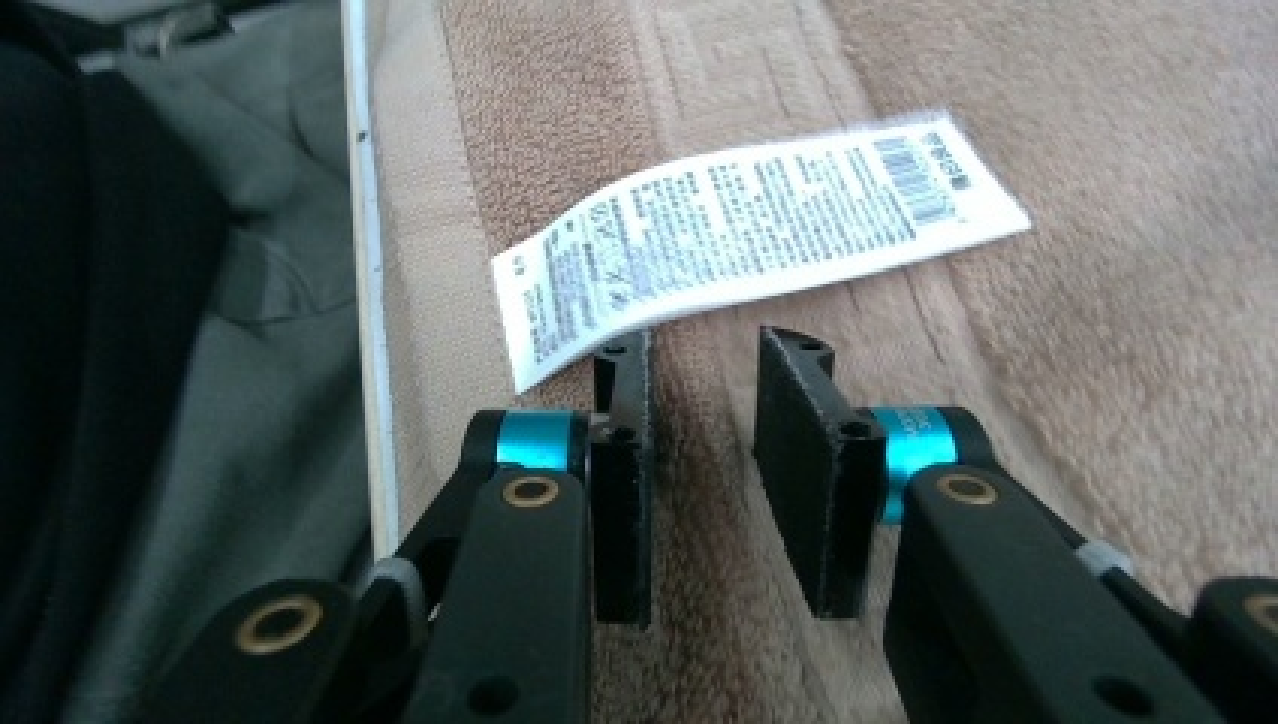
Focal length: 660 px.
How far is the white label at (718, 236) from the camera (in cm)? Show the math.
True span ≈ 13.0 cm
Opposite edges: (500, 307), (974, 155)
Span in pixels = √((974 − 500)² + (307 − 155)²) = 498 px
Depth = focal length × true span ÷ span in pixels = 660 × 13.0 ÷ 498 = 17.2 cm
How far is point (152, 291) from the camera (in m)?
0.204
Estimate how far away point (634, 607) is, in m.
0.082
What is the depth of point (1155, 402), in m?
0.135
